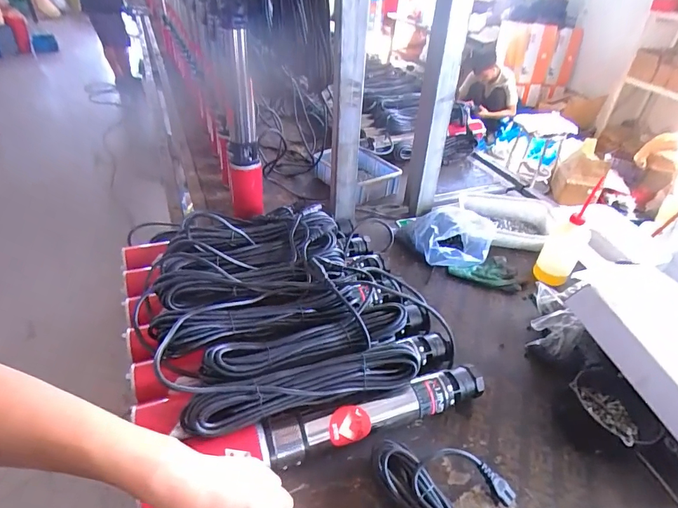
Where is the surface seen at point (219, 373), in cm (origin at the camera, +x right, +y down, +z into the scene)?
(-17.6, 17.6, 58.9)

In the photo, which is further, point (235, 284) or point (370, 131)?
point (370, 131)

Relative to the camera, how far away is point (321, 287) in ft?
2.356

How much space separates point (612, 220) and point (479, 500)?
899 millimetres

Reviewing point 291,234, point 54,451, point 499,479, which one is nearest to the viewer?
point 54,451

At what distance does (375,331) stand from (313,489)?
254 millimetres

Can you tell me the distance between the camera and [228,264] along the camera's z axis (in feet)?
2.493

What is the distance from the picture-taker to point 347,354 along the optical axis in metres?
0.630

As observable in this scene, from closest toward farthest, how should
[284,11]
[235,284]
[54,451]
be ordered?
[54,451], [235,284], [284,11]

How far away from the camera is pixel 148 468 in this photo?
0.334 m

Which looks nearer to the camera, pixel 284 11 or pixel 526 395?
pixel 526 395

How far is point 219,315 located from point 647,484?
709 millimetres

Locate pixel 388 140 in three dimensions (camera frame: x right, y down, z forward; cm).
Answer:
(17.7, -40.8, 143.2)

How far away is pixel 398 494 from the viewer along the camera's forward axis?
53.5 centimetres

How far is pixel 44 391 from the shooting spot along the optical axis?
359mm

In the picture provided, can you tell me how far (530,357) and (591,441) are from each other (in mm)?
179

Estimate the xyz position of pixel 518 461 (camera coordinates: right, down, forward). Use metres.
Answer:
(0.279, 0.323, 0.621)

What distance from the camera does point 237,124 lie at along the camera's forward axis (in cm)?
97.5

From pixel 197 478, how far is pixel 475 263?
30.31 inches

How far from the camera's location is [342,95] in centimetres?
86.4

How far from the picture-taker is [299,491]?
0.566 metres

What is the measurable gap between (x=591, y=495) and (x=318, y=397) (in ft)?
1.395

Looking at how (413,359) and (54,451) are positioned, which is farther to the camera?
(413,359)
